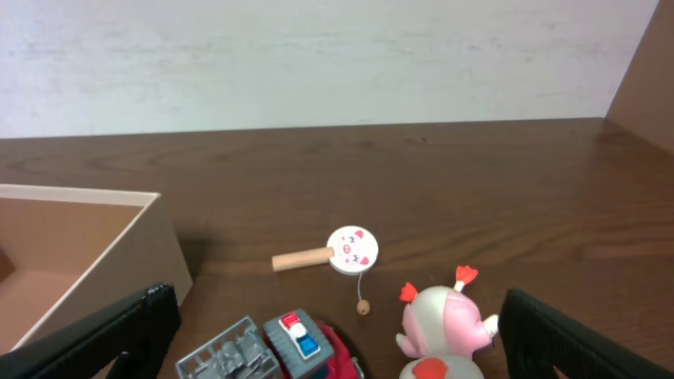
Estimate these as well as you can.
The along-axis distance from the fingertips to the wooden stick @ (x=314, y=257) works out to 7.8 inches.
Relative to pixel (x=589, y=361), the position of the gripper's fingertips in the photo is higher.
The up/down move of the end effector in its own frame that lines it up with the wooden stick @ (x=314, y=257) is 4.9 inches down.
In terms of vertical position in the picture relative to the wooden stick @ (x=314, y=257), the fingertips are further down.
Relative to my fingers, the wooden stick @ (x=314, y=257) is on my left.
